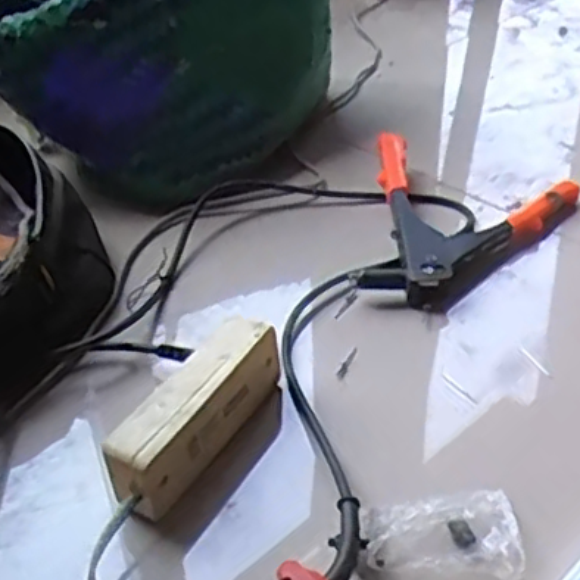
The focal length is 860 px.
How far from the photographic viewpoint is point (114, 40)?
0.83 m

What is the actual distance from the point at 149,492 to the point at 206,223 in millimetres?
348

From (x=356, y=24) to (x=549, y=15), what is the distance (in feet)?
0.98

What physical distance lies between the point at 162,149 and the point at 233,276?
0.483 feet

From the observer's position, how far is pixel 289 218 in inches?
34.39

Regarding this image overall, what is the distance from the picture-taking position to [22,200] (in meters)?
0.78

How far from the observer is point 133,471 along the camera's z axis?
545mm

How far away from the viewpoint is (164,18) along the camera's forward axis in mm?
846

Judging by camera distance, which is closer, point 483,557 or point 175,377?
point 483,557

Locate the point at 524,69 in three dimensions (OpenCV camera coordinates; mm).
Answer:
(323, -304, 1182)

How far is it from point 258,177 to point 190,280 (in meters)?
0.16

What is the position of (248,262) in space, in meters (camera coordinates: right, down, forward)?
(-0.042, -0.027, 0.848)

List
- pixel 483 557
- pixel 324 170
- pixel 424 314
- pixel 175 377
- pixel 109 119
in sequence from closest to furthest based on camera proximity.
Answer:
pixel 483 557
pixel 175 377
pixel 424 314
pixel 109 119
pixel 324 170

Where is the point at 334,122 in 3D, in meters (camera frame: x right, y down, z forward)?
(0.058, -0.218, 1.113)

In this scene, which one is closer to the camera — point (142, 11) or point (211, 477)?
point (211, 477)

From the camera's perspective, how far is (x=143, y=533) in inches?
21.88

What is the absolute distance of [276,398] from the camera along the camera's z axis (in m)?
0.66

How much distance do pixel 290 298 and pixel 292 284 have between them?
18mm

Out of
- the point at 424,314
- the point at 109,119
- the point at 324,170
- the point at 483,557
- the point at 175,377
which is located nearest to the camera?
the point at 483,557

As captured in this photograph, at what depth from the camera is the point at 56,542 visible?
0.56m

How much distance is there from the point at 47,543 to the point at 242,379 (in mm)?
169

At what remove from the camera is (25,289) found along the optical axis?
2.172 feet

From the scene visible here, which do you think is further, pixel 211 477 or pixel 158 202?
pixel 158 202
